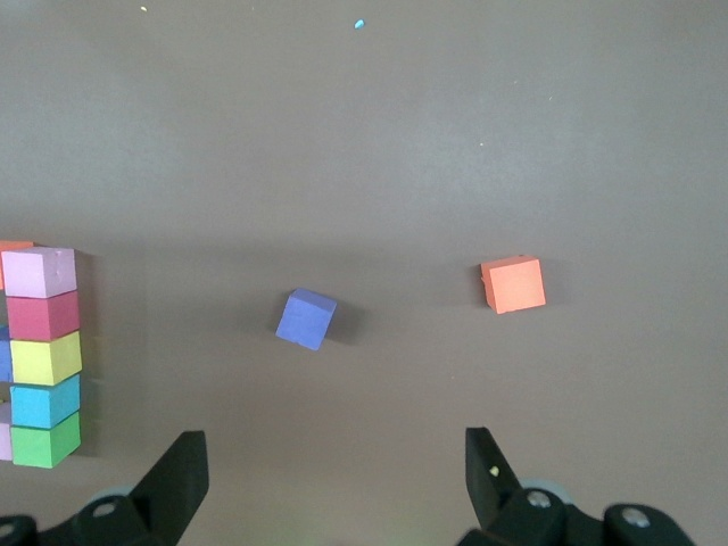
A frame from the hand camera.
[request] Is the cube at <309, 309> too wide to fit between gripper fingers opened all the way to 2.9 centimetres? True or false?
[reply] true
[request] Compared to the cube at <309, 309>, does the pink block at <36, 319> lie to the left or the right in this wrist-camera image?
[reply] left
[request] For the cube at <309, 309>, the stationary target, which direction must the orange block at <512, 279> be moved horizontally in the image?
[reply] left
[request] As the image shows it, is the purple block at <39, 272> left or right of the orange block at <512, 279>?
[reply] left
